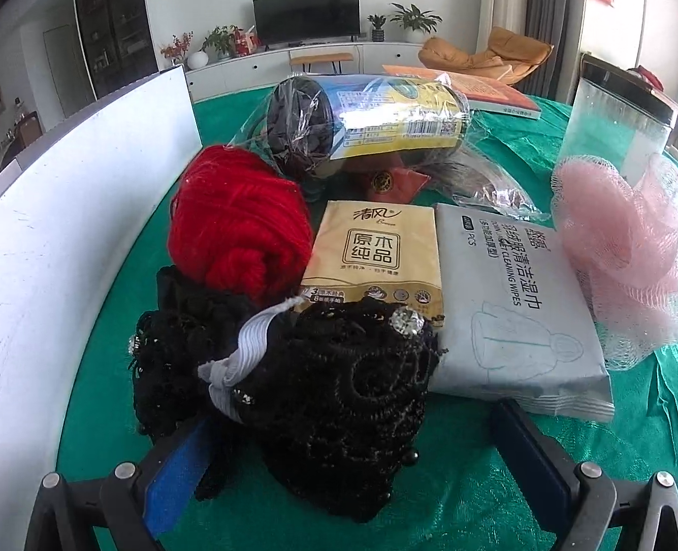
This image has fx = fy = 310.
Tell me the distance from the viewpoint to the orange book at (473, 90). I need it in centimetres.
The camera is 33.8 centimetres from the orange book at (473, 90).

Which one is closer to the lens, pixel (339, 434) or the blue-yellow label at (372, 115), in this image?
pixel (339, 434)

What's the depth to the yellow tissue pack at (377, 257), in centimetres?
It's about 12.4 centimetres away.

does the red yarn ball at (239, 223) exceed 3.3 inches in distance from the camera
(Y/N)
Y

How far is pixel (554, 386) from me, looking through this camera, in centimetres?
Around 8.8 centimetres.

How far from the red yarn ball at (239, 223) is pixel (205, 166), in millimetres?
I'd say 41 millimetres.

